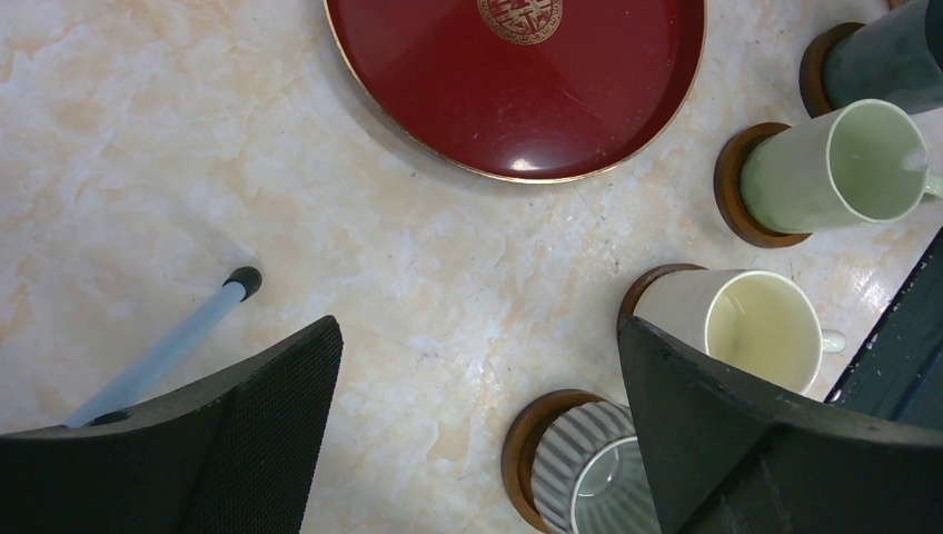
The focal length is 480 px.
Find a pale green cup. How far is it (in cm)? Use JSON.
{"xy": [820, 178], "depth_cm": 32.7}
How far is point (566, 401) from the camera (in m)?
0.366
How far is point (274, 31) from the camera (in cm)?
34.5
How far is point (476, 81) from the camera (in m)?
0.369
